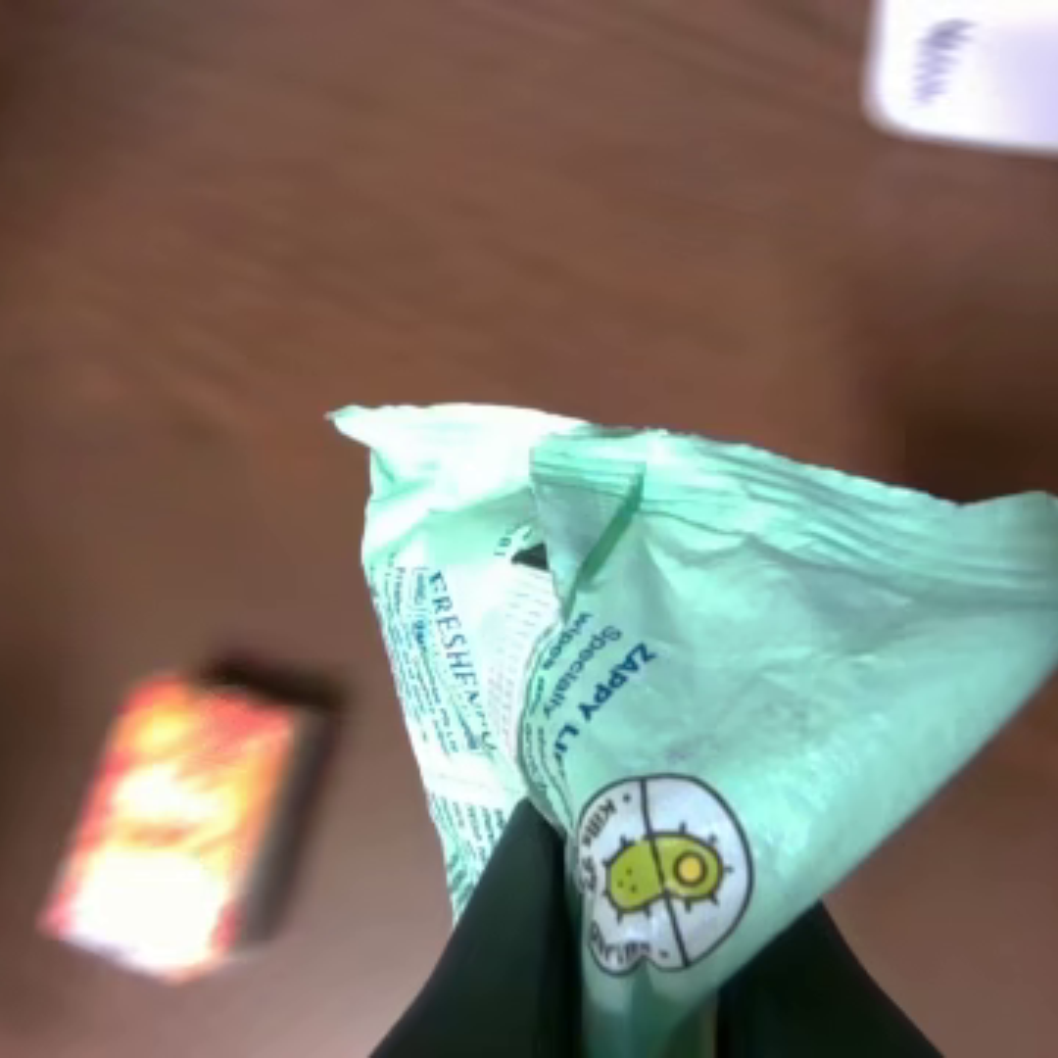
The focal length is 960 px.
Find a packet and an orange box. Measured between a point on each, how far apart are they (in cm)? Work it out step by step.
Packet: pixel (724, 636), depth ≈ 8.1 cm
Orange box: pixel (163, 900), depth ≈ 26.4 cm
Offset in the image plane ≈ 16.5 cm
Depth offset = 26.4 - 8.1 = 18.3 cm
Straight-line distance = sqrt(offset in the image plane^2 + depth offset^2) = sqrt(16.5^2 + 18.3^2) = 24.6 cm
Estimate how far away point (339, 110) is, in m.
0.371
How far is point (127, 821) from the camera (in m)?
0.273
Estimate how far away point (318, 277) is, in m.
0.350
